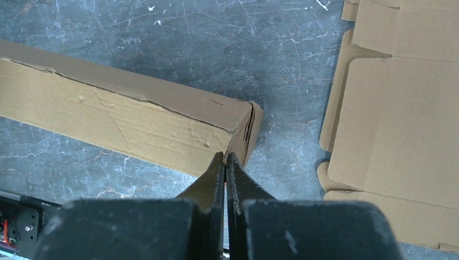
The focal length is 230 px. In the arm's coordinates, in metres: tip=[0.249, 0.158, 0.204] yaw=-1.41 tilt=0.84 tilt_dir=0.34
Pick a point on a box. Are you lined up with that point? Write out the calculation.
Box: at (392, 167)
Going straight down, the gripper lands at: (254, 133)
Error right in the picture ~ 0.183 m
Error up in the picture ~ -0.043 m
Picture right, in the arm's axes = (cos(yaw), sin(yaw)) = (cos(-1.41), sin(-1.41)) = (0.160, -0.987)
Picture up, in the arm's axes = (-sin(yaw), cos(yaw)) = (0.987, 0.160)
Move = error right * picture right + error up * picture up = 0.183 * (0.160, -0.987) + (-0.043) * (0.987, 0.160) = (-0.013, -0.188) m
Goal = tip + move = (0.249, 0.158) + (-0.013, -0.188) = (0.236, -0.030) m
Distance to move = sqrt((-0.013)**2 + (-0.188)**2) = 0.188 m
Lined up (within 0.02 m)? 0.188 >= 0.02, so no
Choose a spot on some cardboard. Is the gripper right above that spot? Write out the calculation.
Cardboard: at (168, 123)
Going straight down, the gripper lands at: (254, 133)
Error right in the picture ~ -0.043 m
Error up in the picture ~ 0.021 m
Picture right, in the arm's axes = (cos(yaw), sin(yaw)) = (cos(-1.41), sin(-1.41)) = (0.160, -0.987)
Picture up, in the arm's axes = (-sin(yaw), cos(yaw)) = (0.987, 0.160)
Move = error right * picture right + error up * picture up = -0.043 * (0.160, -0.987) + 0.021 * (0.987, 0.160) = (0.014, 0.046) m
Goal = tip + move = (0.249, 0.158) + (0.014, 0.046) = (0.263, 0.204) m
Distance to move = sqrt(0.014**2 + 0.046**2) = 0.048 m
Lined up (within 0.02 m)? 0.048 >= 0.02, so no
